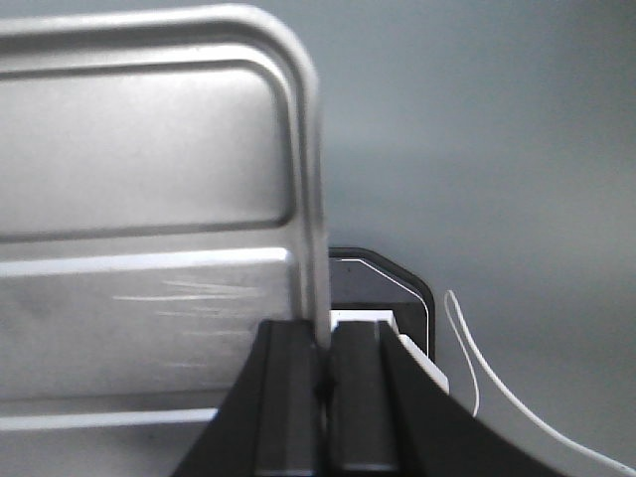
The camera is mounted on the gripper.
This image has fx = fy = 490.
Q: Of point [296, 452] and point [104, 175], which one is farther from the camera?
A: Point [104, 175].
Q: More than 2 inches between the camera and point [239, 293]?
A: yes
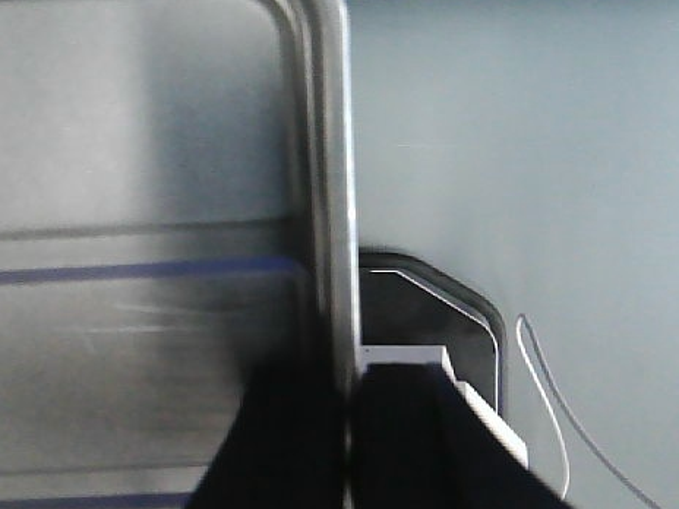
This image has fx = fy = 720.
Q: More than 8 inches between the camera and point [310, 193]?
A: no
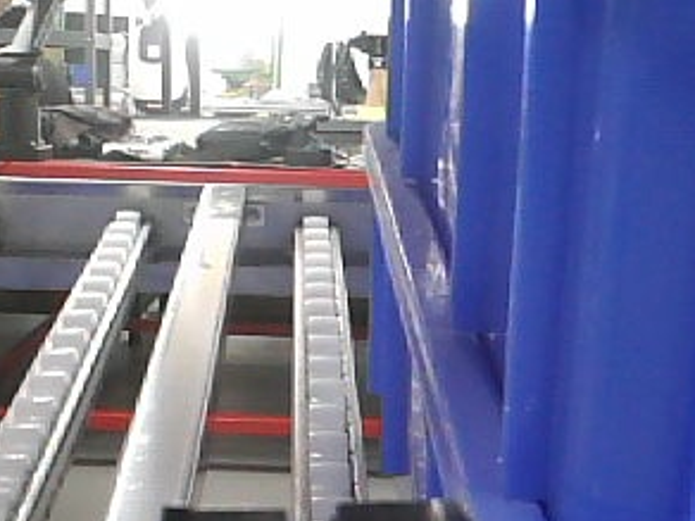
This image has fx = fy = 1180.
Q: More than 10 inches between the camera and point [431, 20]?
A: yes
